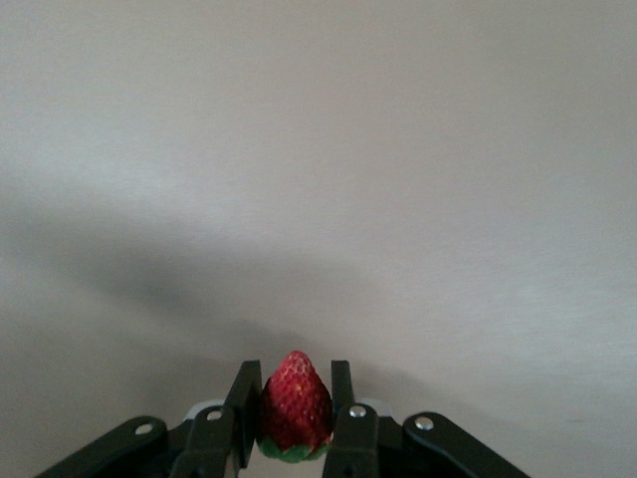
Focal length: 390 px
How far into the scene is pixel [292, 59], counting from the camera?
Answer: Roughly 23.4 centimetres.
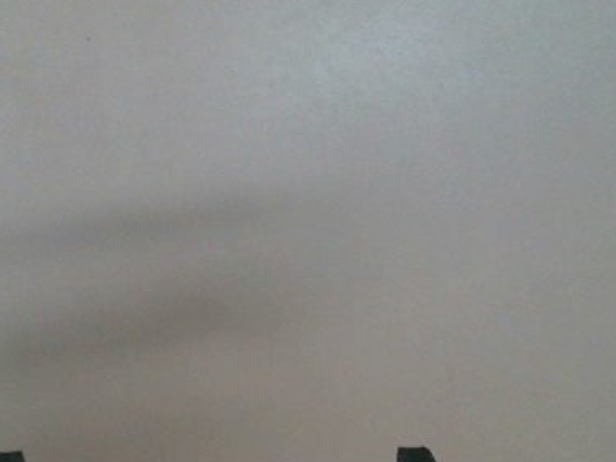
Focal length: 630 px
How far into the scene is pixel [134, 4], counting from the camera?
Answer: Roughly 55.8 centimetres.
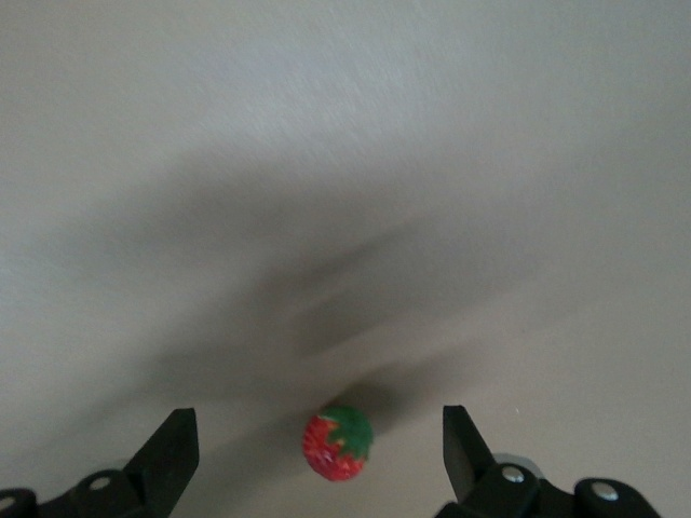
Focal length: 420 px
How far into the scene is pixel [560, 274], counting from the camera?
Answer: Roughly 19.7 centimetres.
